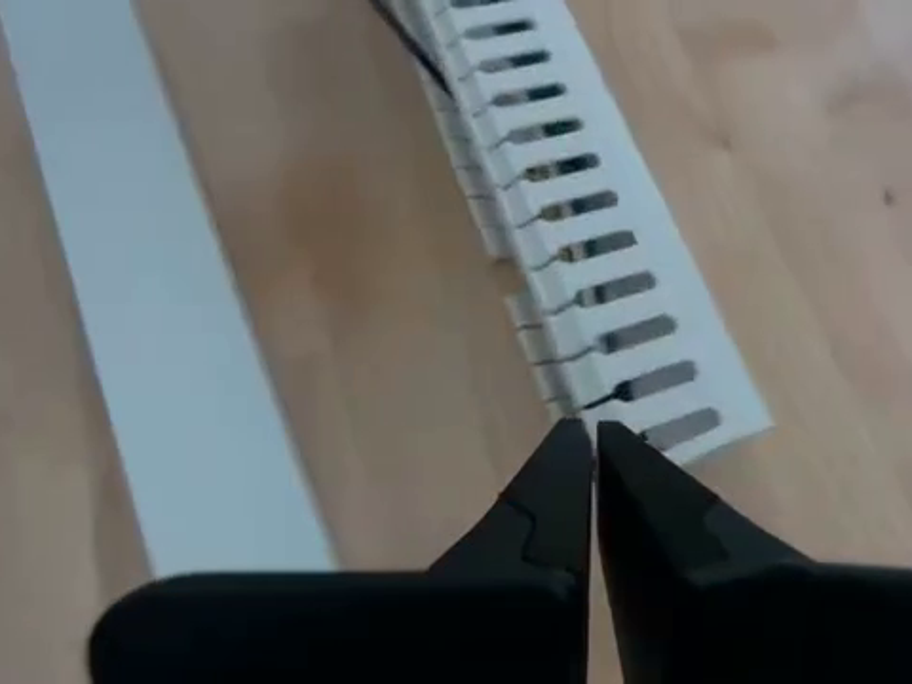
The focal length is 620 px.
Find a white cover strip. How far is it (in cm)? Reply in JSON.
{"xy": [223, 504], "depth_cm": 20.1}
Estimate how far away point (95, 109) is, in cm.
25.0
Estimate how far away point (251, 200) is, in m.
0.24
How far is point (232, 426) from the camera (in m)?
0.21
